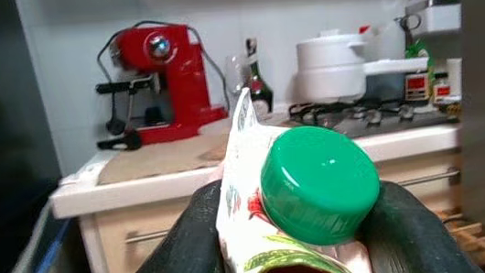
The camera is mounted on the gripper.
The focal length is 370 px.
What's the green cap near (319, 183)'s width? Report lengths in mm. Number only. 25
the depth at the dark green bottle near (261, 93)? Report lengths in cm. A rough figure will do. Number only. 108
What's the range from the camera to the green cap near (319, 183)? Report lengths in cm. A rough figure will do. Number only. 8
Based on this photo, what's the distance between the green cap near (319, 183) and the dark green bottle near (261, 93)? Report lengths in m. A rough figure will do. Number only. 1.02
